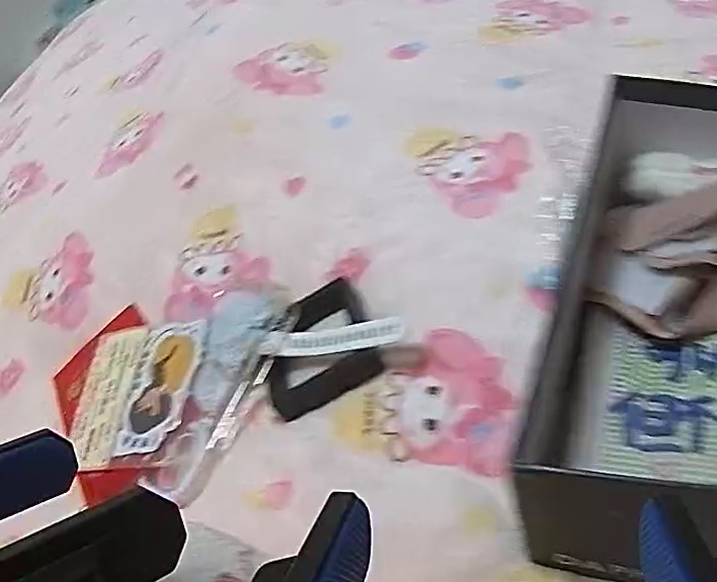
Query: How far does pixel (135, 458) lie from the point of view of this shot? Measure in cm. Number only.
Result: 34.5
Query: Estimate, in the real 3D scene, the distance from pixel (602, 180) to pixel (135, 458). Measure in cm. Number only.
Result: 30.0
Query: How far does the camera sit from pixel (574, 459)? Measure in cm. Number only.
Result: 24.6
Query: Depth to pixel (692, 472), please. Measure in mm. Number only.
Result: 225
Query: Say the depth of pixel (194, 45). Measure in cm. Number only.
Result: 59.3
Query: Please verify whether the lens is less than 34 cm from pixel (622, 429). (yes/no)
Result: Yes.
